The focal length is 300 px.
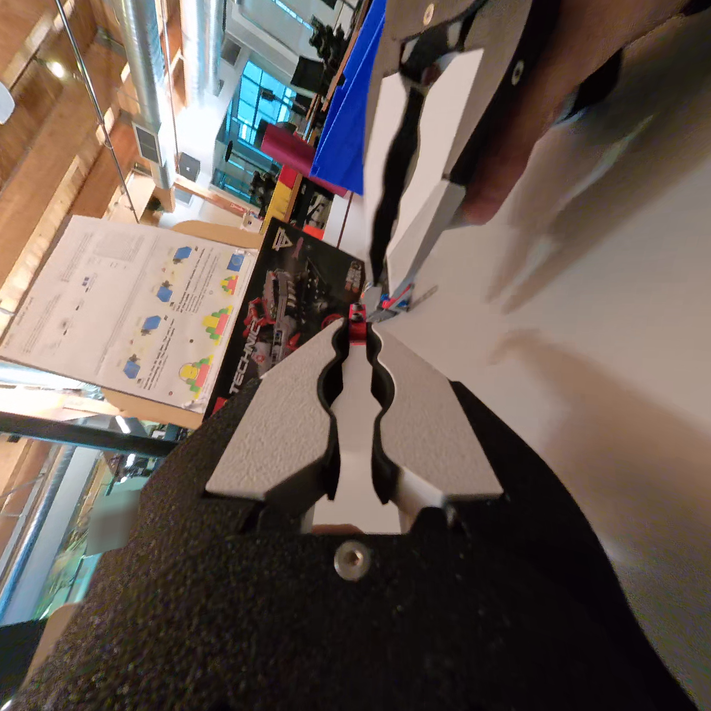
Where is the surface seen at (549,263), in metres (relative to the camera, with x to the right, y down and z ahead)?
(0.109, -0.052, 0.168)

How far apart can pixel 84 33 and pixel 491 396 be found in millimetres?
5950

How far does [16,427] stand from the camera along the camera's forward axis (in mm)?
646

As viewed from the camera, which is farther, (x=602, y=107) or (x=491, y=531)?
(x=602, y=107)

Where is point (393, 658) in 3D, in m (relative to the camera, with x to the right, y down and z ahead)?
(0.005, 0.041, 0.040)

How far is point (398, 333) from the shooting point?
0.962 ft

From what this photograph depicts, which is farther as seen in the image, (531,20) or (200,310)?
(200,310)

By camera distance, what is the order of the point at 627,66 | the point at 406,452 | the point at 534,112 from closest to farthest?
the point at 406,452
the point at 534,112
the point at 627,66

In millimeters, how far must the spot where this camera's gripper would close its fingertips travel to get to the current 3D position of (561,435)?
108

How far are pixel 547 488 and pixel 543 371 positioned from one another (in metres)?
0.104

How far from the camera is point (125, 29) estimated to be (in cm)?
317.8

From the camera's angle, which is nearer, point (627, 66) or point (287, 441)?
point (287, 441)

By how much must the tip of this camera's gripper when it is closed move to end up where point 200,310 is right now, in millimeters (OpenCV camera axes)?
(-256, -61, 340)

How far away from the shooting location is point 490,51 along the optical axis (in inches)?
4.08

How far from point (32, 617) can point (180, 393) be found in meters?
7.712

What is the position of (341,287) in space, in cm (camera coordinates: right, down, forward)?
(-1.9, -9.1, 40.2)

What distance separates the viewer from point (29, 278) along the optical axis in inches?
161.42

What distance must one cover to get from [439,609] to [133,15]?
16.855 feet

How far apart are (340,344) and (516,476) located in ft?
0.244

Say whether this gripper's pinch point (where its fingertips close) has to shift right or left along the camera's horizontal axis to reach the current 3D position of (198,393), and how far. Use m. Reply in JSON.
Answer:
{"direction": "left", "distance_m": 0.243}

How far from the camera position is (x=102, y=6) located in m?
3.477

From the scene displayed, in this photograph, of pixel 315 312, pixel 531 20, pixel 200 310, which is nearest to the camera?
pixel 531 20

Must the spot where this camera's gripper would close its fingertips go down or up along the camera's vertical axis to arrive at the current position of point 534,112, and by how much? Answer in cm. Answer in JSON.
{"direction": "up", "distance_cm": 8.2}

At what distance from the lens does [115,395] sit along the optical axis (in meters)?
0.463

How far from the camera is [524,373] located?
16.1 cm

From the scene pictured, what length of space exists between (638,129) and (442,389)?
0.570 ft

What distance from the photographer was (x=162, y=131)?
14.540ft
